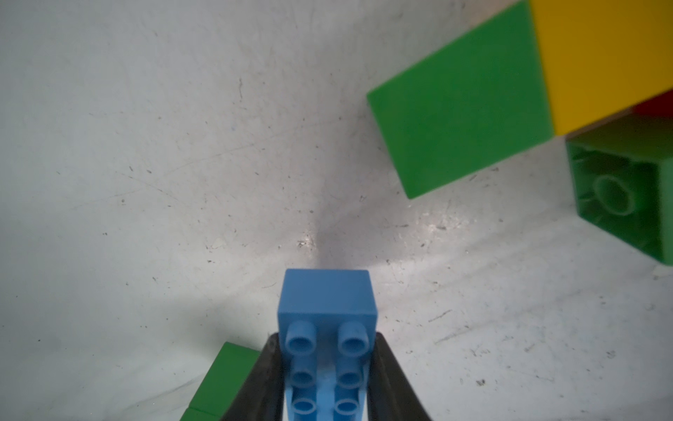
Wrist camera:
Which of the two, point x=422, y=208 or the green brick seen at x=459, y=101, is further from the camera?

point x=422, y=208

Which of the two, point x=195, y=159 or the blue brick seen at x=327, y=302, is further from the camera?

point x=195, y=159

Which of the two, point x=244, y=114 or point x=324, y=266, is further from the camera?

point x=324, y=266

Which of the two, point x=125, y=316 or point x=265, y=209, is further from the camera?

point x=125, y=316

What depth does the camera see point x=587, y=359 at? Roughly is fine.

about 0.12 meters

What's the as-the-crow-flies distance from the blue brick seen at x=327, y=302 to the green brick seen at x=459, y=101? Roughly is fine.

about 0.07 meters

